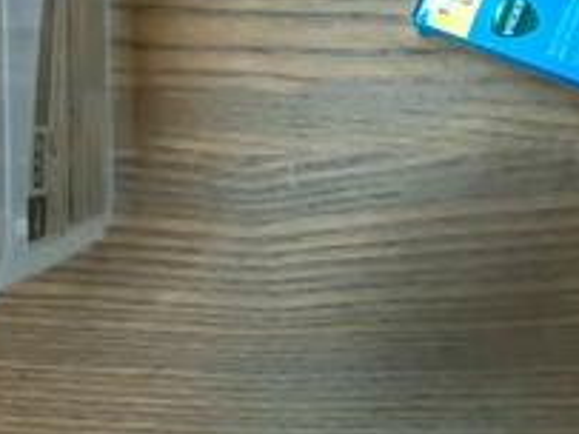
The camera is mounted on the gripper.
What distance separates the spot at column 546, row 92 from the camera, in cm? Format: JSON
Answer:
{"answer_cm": 24.0}
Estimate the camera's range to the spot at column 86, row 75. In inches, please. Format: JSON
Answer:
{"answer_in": 9.3}
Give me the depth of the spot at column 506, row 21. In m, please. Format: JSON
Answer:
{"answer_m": 0.212}
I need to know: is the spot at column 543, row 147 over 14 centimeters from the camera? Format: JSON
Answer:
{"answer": true}
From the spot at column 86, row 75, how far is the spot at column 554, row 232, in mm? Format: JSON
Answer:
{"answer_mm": 128}
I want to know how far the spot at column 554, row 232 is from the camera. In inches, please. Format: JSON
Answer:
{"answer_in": 9.6}
